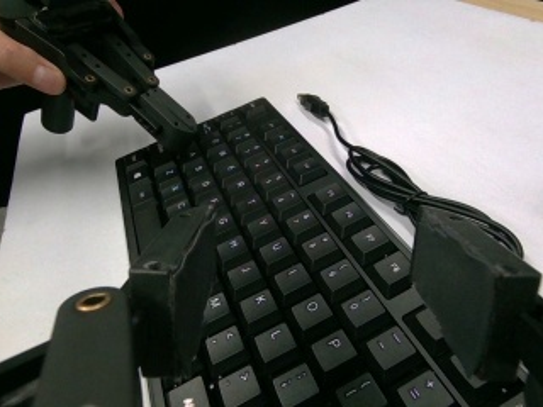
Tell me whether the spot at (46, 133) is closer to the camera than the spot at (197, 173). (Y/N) N.
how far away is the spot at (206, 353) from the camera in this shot The camera is 6.1in from the spot at (206, 353).
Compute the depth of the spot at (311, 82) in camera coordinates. The depth is 13.6in.
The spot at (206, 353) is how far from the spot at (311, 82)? Looks like 10.6in.
